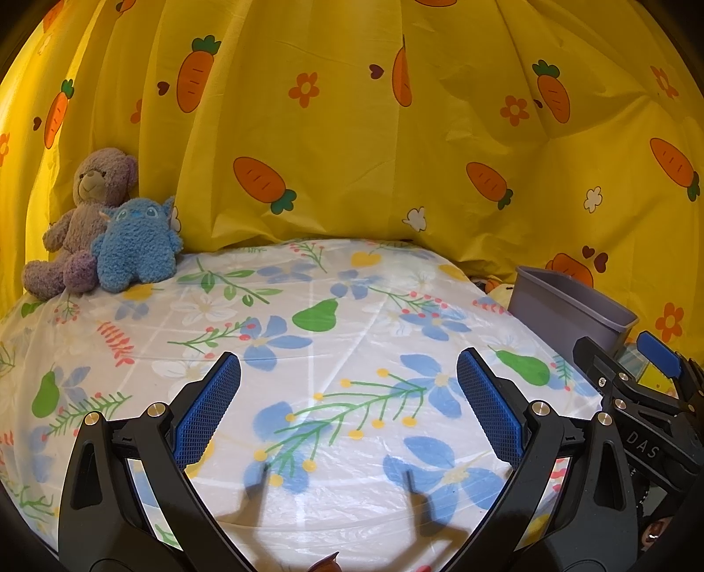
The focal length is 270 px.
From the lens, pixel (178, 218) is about 450 millimetres away.
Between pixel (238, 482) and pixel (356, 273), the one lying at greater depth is pixel (356, 273).
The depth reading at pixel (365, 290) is 441 millimetres.
